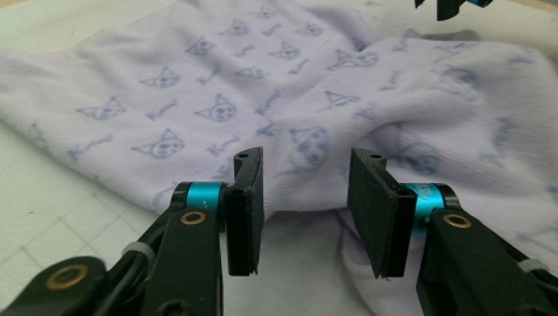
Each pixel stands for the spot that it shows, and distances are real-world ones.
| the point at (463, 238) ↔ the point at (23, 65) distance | 30.2 centimetres. |
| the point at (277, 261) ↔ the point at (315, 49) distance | 20.7 centimetres. |
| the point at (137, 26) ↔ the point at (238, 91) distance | 14.2 centimetres. |
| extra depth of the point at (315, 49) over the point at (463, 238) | 21.3 centimetres. |
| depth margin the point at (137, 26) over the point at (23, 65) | 6.2 centimetres. |
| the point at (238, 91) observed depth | 23.4 centimetres. |
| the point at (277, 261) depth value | 15.1 centimetres. |
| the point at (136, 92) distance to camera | 22.4 centimetres. |
